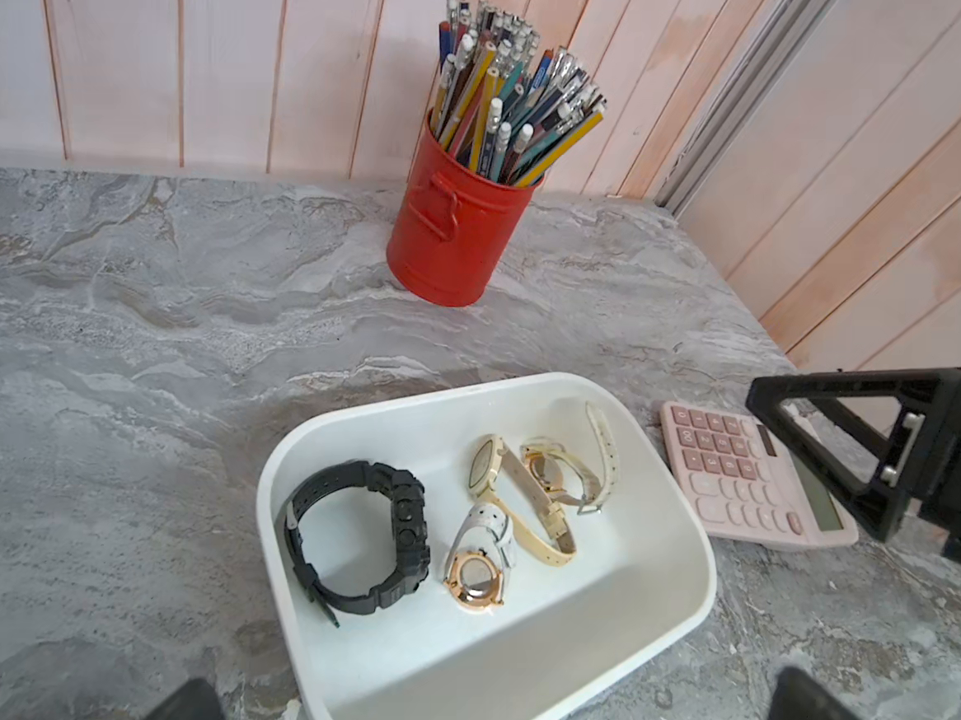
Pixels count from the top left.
Straight-line range from the fingertips to the chunky black watch located at (374, 477): 221 mm.
Right now, the yellow-strapped watch located at (495, 460) is 245 mm from the gripper tips.
